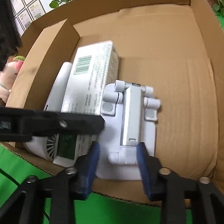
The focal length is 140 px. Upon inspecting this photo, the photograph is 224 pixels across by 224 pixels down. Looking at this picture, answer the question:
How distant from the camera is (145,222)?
0.119m

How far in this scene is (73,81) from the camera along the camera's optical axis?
0.192 metres

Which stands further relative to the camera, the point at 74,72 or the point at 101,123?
the point at 74,72

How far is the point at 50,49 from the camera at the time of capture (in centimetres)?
21.6

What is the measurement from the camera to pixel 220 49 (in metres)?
0.109

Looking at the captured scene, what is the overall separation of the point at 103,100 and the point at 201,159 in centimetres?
13.3

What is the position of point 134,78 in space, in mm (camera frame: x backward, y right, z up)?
(-203, 35, 53)

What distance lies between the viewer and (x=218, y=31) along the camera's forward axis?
0.341 ft

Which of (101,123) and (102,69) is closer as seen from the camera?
(101,123)

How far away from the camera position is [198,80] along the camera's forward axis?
0.163 metres

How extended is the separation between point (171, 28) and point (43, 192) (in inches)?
11.67

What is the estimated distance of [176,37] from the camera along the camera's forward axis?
19.6cm

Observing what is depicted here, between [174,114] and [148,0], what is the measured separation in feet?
0.905

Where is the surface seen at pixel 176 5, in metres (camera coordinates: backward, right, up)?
(-0.217, 0.148, 0.247)

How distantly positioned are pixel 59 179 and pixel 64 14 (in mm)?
419

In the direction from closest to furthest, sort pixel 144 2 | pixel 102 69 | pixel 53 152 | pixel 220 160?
pixel 220 160 → pixel 53 152 → pixel 102 69 → pixel 144 2

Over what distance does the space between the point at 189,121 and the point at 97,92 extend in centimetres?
12.3

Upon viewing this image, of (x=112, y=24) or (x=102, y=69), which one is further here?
(x=112, y=24)

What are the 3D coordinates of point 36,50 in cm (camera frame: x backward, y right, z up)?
(-23.2, -16.1, 12.8)

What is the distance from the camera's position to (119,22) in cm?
26.1

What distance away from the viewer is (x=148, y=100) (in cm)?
14.4

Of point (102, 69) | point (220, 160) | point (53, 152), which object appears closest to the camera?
point (220, 160)

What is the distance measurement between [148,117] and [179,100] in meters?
0.061
